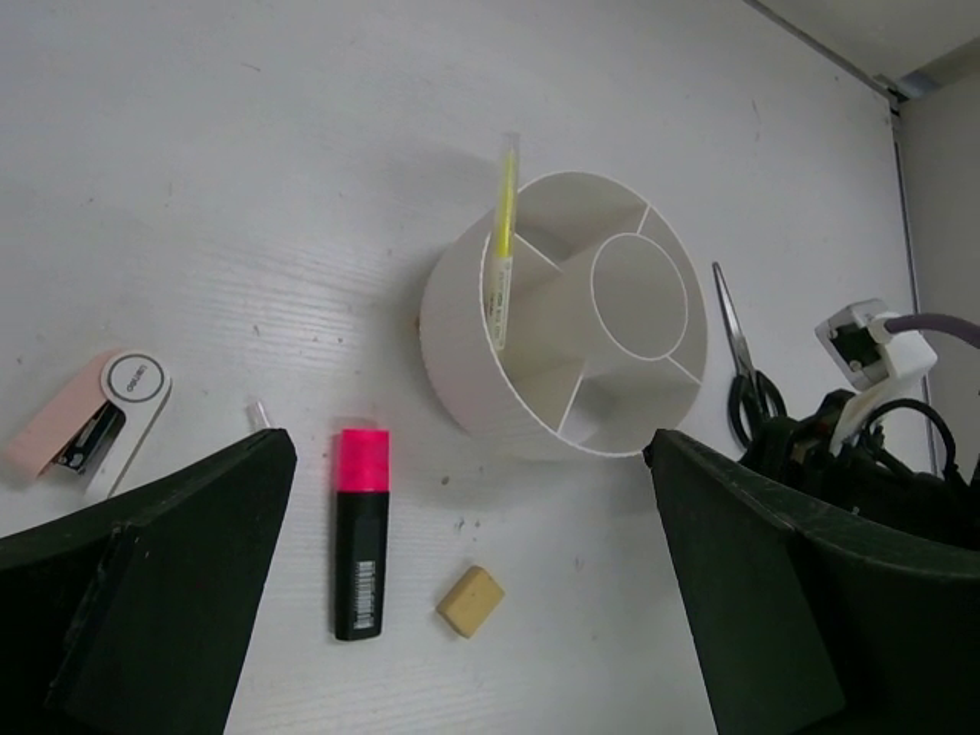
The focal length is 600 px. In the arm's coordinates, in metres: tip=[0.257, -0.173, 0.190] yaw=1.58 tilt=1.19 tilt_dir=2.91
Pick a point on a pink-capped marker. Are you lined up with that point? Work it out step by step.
Pink-capped marker: pixel (362, 481)
Going straight down, the gripper lands at: (302, 481)
Offset right in the image: about 0.026 m
Offset up in the image: about 0.000 m
Image right, in the arm's axes = (cos(yaw), sin(yaw)) = (cos(1.58), sin(1.58)) = (-0.009, 1.000)
Image up, in the arm's axes = (-sin(yaw), cos(yaw)) = (-1.000, -0.009)
Move = offset right * image right + offset up * image up = 0.026 * (-0.009, 1.000) + 0.000 * (-1.000, -0.009) = (0.000, 0.026) m
Goal = tip + move = (0.257, -0.173) + (0.000, 0.026) = (0.257, -0.147) m
Distance to move = sqrt(0.000^2 + 0.026^2) = 0.026 m
Lined up (within 0.02 m)? 0.026 >= 0.02, so no
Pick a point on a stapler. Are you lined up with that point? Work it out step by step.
Stapler: pixel (89, 432)
Going straight down, the gripper lands at: (302, 481)
Offset right in the image: about -0.092 m
Offset up in the image: about 0.017 m
Image right, in the arm's axes = (cos(yaw), sin(yaw)) = (cos(1.58), sin(1.58)) = (-0.009, 1.000)
Image up, in the arm's axes = (-sin(yaw), cos(yaw)) = (-1.000, -0.009)
Move = offset right * image right + offset up * image up = -0.092 * (-0.009, 1.000) + 0.017 * (-1.000, -0.009) = (-0.016, -0.092) m
Goal = tip + move = (0.257, -0.173) + (-0.016, -0.092) = (0.241, -0.265) m
Distance to move = sqrt((-0.016)^2 + (-0.092)^2) = 0.093 m
Lined up (within 0.02 m)? 0.093 >= 0.02, so no
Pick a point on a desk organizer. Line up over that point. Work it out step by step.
Desk organizer: pixel (601, 366)
Going straight down, the gripper lands at: (302, 481)
Offset right in the image: about 0.115 m
Offset up in the image: about 0.053 m
Image right, in the arm's axes = (cos(yaw), sin(yaw)) = (cos(1.58), sin(1.58)) = (-0.009, 1.000)
Image up, in the arm's axes = (-sin(yaw), cos(yaw)) = (-1.000, -0.009)
Move = offset right * image right + offset up * image up = 0.115 * (-0.009, 1.000) + 0.053 * (-1.000, -0.009) = (-0.054, 0.115) m
Goal = tip + move = (0.257, -0.173) + (-0.054, 0.115) = (0.203, -0.058) m
Distance to move = sqrt((-0.054)^2 + 0.115^2) = 0.127 m
Lined up before moving (within 0.02 m)? 0.127 >= 0.02, so no
